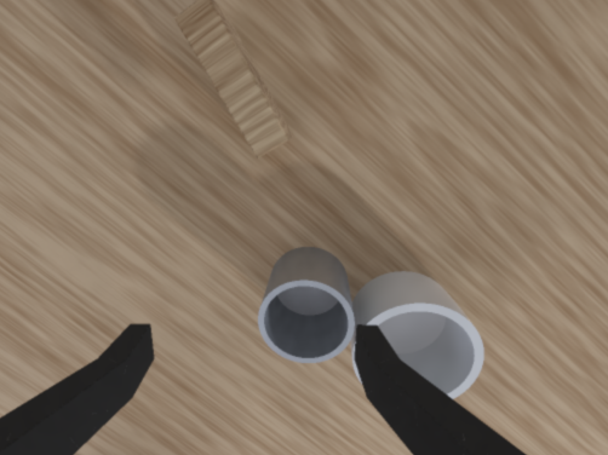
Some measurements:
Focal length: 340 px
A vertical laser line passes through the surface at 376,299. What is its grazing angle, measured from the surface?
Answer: 2°
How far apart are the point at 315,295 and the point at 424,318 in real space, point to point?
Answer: 66 mm
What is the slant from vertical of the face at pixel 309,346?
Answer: 0°
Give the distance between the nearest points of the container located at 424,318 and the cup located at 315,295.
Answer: 4 mm
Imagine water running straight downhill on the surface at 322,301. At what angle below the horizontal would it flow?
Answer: 0°
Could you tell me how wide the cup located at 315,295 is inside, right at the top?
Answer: 41 mm
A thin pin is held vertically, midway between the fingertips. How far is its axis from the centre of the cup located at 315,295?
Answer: 22 mm
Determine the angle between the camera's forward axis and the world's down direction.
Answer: 19°
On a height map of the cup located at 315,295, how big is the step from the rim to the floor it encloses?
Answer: 39 mm
